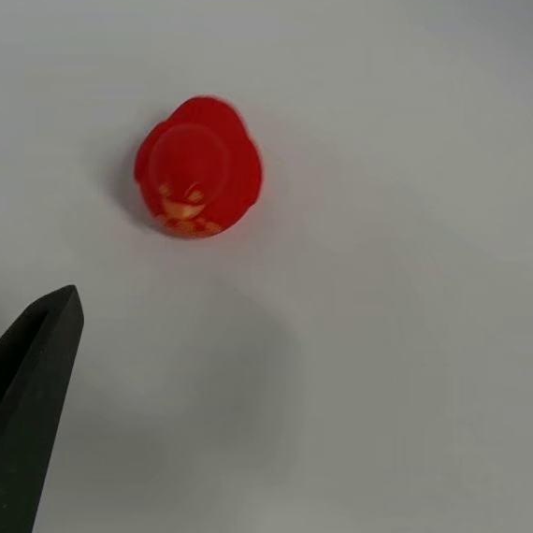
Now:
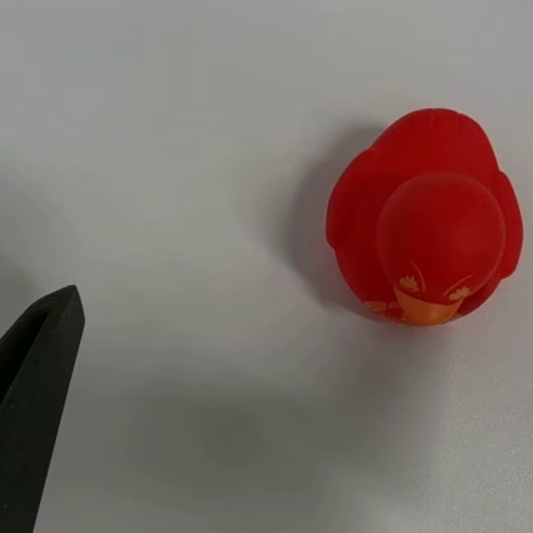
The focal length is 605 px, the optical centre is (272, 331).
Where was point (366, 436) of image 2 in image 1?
[161, 318]
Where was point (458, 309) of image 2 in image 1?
[209, 219]
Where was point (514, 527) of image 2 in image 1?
[260, 380]
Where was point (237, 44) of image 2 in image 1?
[95, 65]
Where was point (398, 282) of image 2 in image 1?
[162, 196]
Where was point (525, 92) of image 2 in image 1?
[288, 99]
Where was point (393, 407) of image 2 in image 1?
[181, 299]
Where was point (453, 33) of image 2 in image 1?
[242, 62]
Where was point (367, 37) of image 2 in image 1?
[184, 63]
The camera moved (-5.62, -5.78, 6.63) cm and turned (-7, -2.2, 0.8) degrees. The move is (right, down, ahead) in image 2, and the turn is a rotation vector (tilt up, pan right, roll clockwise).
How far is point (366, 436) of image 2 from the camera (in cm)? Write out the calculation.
Same point in image 1: (161, 318)
Lens distortion: small
Without the rotation = (161, 318) rotated by (7, 2.2, -0.8) degrees = (183, 245)
Disparity in y = 245 - 436 = -191 px
Pixels from centre = 245 - 331 = -86 px
Depth = (focal length · move down - pixels from centre · move ahead) / disparity = (605 · (-5.78) - (-86) · 6.63) / (-191) = (-3496.9 - (-570.18)) / (-191) = -2926.72 / (-191) = 15.3 cm
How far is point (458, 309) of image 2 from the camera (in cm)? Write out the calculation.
Same point in image 1: (209, 219)
Lens distortion: small
Without the rotation = (209, 219) rotated by (7, 2.2, -0.8) degrees = (229, 142)
Disparity in x = 229 - 458 = -229 px
Pixels from centre = 229 - 272 = -43 px
Depth = (focal length · move right - pixels from centre · move ahead) / disparity = (605 · (-5.62) - (-43) · 6.63) / (-229) = (-3400.1 - (-285.09)) / (-229) = -3115.01 / (-229) = 13.6 cm
